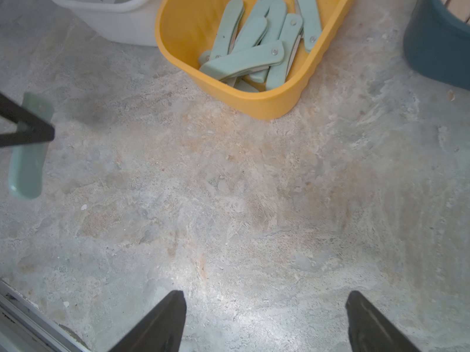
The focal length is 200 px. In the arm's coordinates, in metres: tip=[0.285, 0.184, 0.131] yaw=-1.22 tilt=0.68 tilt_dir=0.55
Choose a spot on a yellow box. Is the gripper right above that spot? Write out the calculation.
Yellow box: pixel (188, 19)
Going straight down, the gripper lands at: (282, 260)
Gap right in the image ≈ -0.102 m
Gap up in the image ≈ 0.249 m
Image right, in the arm's axes = (cos(yaw), sin(yaw)) = (cos(-1.22), sin(-1.22)) = (0.344, -0.939)
Image up, in the arm's axes = (-sin(yaw), cos(yaw)) = (0.939, 0.344)
Move = gap right × image right + gap up × image up = -0.102 × (0.344, -0.939) + 0.249 × (0.939, 0.344) = (0.199, 0.181) m
Goal = tip + move = (0.285, 0.184) + (0.199, 0.181) = (0.484, 0.365) m
Distance to move = √(0.199² + 0.181²) = 0.269 m
Lined up (within 0.02 m)? 0.269 ≥ 0.02, so no
